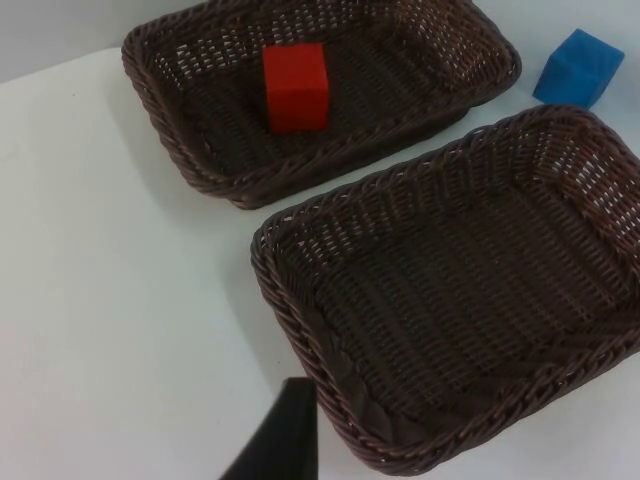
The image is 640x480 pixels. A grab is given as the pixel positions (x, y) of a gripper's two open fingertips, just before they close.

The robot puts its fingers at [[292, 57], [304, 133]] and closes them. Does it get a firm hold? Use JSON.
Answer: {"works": true}

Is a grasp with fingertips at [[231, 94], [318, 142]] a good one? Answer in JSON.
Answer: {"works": false, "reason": "slips"}

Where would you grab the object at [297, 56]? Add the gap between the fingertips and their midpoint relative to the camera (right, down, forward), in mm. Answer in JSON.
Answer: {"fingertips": [[252, 97], [336, 91]], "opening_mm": 71, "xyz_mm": [-25, -132, 518]}

